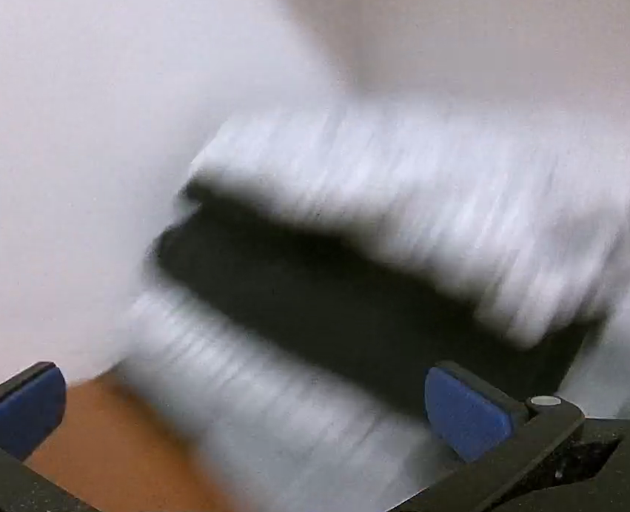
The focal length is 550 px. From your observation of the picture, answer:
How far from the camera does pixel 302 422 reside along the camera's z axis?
0.276 m

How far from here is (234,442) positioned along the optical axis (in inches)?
11.84

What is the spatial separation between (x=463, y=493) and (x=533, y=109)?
42.1 centimetres

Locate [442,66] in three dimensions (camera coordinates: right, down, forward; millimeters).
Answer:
(122, -175, 486)

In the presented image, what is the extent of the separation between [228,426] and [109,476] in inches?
3.34

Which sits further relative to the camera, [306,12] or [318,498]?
[306,12]

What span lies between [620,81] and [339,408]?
31.6cm

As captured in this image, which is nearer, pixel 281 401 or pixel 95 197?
pixel 281 401

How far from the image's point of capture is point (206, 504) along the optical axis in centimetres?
28.5

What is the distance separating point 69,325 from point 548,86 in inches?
17.68

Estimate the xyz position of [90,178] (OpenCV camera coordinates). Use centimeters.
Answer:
(-18.8, -6.6, 43.6)

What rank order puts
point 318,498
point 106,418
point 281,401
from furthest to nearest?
point 106,418 > point 281,401 > point 318,498

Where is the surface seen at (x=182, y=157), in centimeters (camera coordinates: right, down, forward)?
(-11.9, -8.9, 48.5)

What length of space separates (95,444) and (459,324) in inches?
9.98

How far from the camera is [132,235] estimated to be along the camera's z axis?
465 millimetres

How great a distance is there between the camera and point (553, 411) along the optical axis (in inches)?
3.57

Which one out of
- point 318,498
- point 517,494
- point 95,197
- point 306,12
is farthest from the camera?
point 306,12

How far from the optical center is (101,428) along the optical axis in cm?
36.0

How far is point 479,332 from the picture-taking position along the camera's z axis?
0.244 metres

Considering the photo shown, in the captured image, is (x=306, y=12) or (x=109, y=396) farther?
(x=306, y=12)

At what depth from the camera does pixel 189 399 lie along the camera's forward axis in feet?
1.125

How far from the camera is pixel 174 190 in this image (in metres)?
0.483

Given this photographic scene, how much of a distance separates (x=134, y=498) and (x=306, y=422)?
116mm
